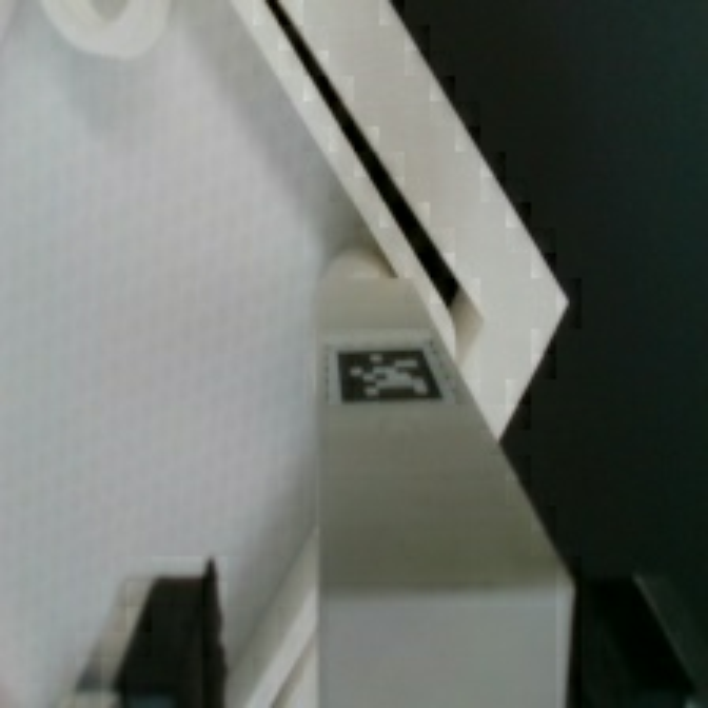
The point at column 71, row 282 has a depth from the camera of 7 inches.
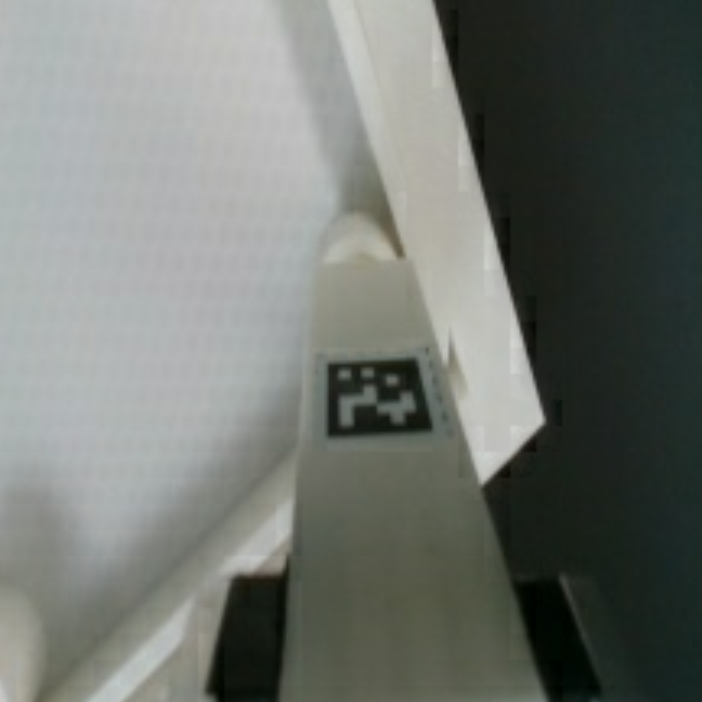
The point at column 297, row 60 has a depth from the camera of 7 inches.
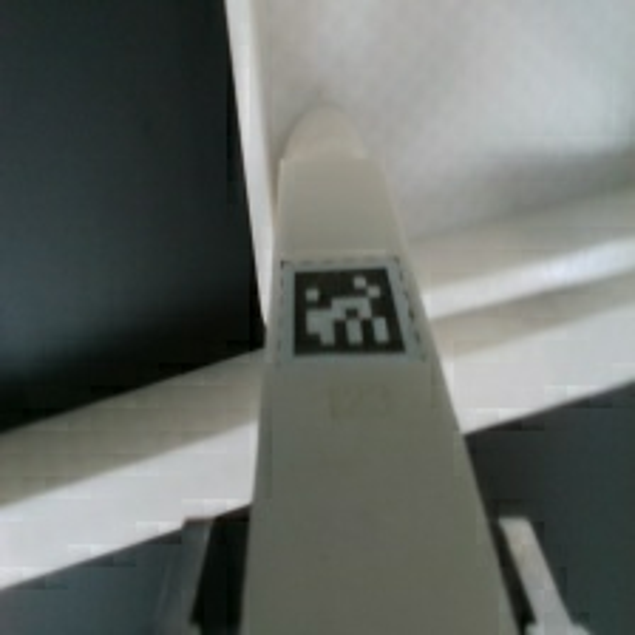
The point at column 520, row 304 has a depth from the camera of 6 inches.
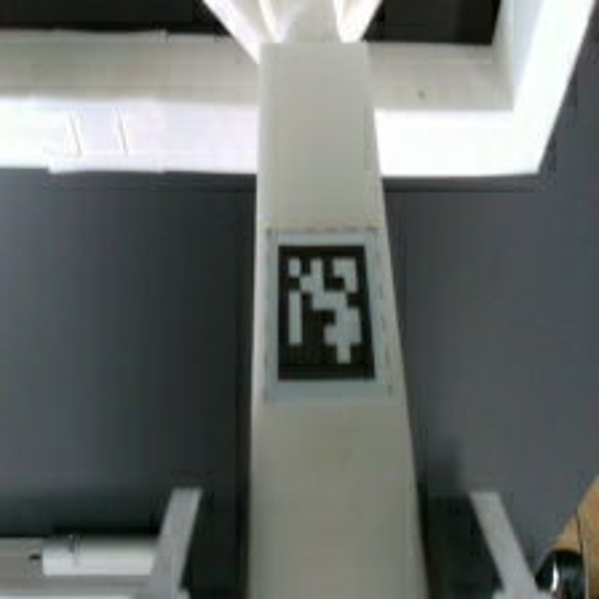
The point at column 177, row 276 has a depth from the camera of 10 inches.
